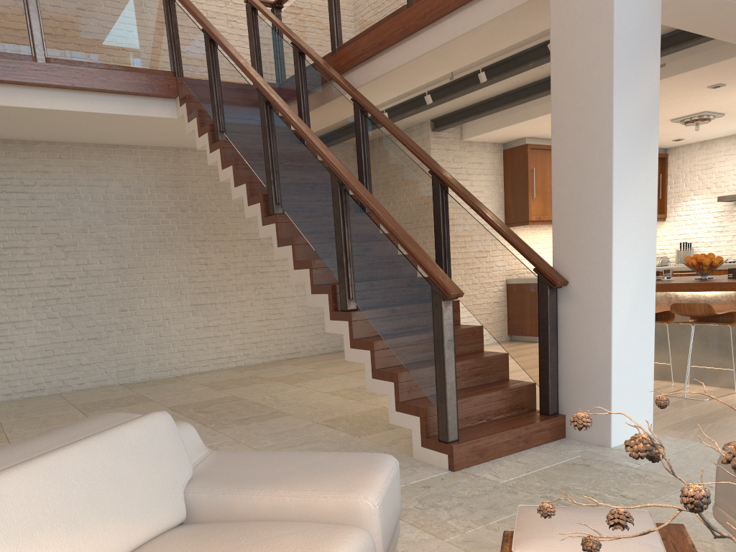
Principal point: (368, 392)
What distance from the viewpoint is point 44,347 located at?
7.31 meters

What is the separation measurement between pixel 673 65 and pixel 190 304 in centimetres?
603

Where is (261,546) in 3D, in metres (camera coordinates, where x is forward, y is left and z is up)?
(1.81, 0.31, -0.44)

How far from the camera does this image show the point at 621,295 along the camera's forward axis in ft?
12.5

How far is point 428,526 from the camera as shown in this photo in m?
2.94

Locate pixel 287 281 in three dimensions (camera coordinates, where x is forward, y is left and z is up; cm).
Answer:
(894, 115, 159)

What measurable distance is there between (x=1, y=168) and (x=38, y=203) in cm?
48

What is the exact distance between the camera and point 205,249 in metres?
8.23

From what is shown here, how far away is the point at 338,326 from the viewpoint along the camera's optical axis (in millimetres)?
4490

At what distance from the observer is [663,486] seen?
10.6 feet

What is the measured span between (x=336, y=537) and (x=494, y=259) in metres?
3.06

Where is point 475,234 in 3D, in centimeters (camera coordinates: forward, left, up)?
(452, -78, 114)

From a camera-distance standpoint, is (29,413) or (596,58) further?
(29,413)

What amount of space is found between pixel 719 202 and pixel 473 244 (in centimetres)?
725

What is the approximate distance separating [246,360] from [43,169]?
331 cm

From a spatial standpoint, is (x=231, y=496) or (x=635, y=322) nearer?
(x=231, y=496)

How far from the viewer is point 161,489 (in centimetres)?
209

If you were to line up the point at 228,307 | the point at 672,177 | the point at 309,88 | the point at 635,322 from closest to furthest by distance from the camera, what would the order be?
the point at 635,322, the point at 309,88, the point at 228,307, the point at 672,177

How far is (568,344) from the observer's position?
407cm

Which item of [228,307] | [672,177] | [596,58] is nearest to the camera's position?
[596,58]

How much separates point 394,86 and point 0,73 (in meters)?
3.50

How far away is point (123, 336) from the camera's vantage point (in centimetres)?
780

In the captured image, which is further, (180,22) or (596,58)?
(180,22)
